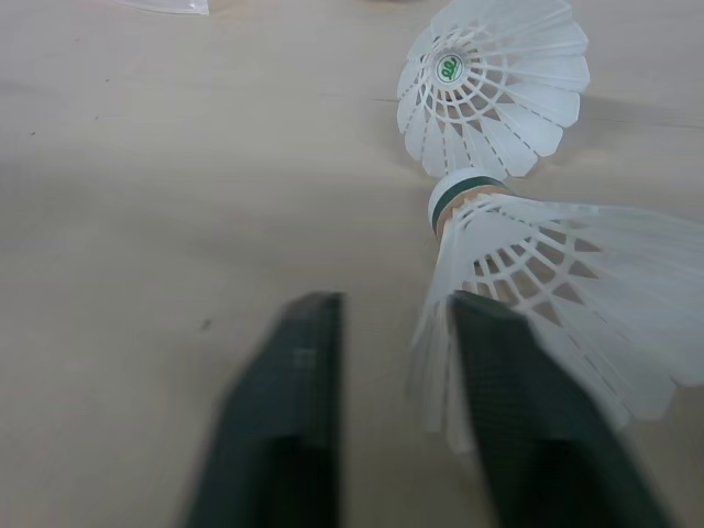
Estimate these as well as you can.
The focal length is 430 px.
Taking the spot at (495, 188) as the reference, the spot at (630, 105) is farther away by 4.4 centimetres.
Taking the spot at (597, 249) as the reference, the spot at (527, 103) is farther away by 3.4 centimetres.
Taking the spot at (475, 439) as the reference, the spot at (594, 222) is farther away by 5.5 centimetres.
